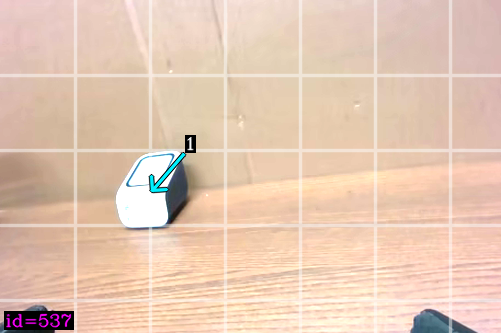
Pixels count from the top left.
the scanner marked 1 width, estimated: 115 millimetres
